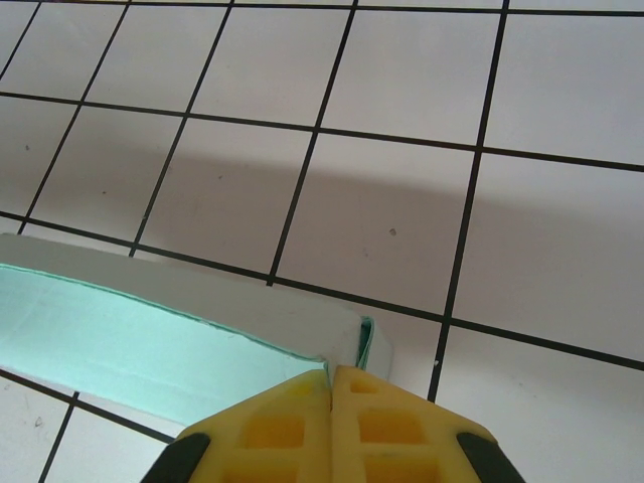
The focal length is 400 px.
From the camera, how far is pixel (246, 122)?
27.0 cm or so.

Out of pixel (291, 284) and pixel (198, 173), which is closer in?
Pretty sure it's pixel (291, 284).

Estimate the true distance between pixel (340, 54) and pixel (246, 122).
Estimated: 7.9 cm.

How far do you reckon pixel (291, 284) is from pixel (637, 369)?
About 17.2 cm.

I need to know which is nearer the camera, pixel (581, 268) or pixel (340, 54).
Pixel (581, 268) is closer to the camera.

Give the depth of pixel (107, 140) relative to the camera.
29.5 cm.

